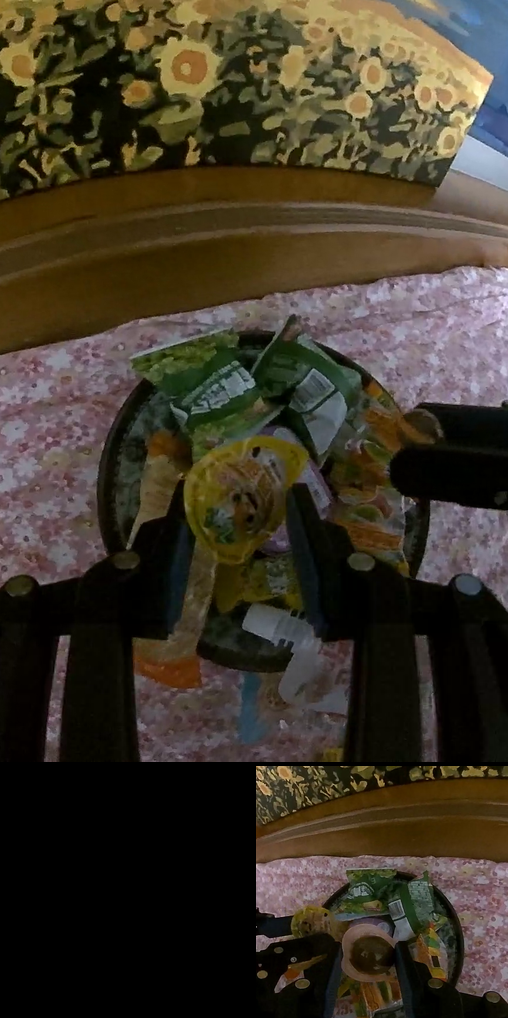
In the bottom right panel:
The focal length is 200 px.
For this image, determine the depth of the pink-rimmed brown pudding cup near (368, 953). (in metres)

0.110 m or so.

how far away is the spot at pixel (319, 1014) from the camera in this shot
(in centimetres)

That's 6.1 cm.

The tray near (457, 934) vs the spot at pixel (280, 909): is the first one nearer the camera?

yep

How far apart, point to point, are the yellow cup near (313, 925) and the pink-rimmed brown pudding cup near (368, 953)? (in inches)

Roughly 2.8 in.

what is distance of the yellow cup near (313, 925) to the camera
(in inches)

The yellow cup near (313, 925) sits about 6.3 in away.

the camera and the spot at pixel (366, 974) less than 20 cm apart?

yep

